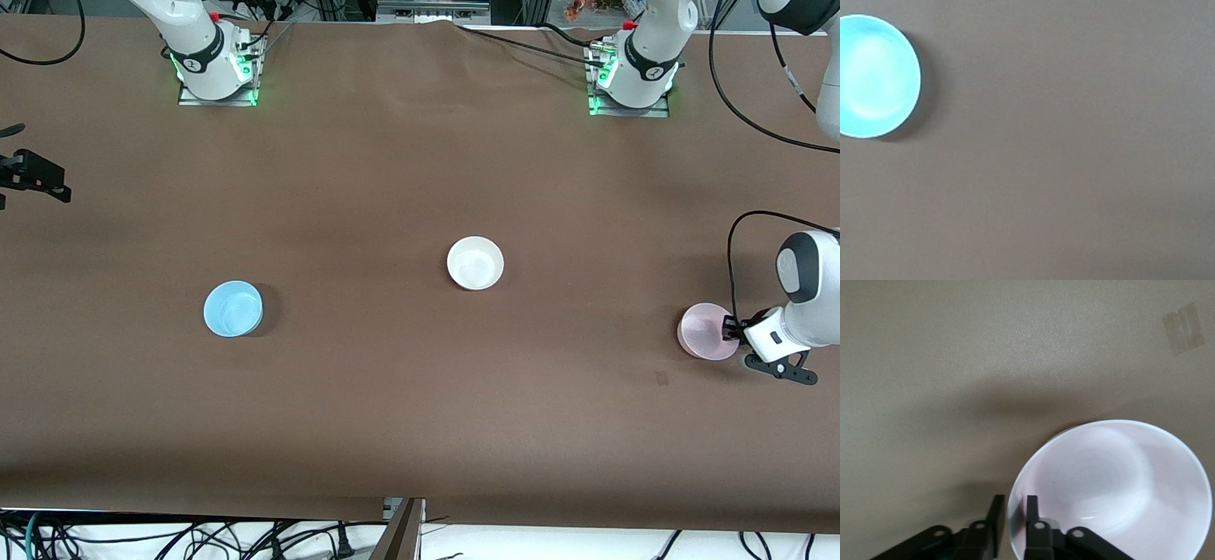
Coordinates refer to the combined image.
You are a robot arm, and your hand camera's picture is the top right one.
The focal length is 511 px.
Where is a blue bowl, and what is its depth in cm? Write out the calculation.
Pixel: (863, 74)
Edges: (860, 15), (860, 137)
Size in pixels = 137 − 15 = 122 px
True size ≈ 12.1 cm
Depth = focal length × true size ÷ size in pixels = 511 × 12.1 ÷ 122 = 50.7 cm
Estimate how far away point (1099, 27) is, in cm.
51.8
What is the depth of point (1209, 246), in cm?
55.4
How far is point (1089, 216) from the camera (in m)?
0.555
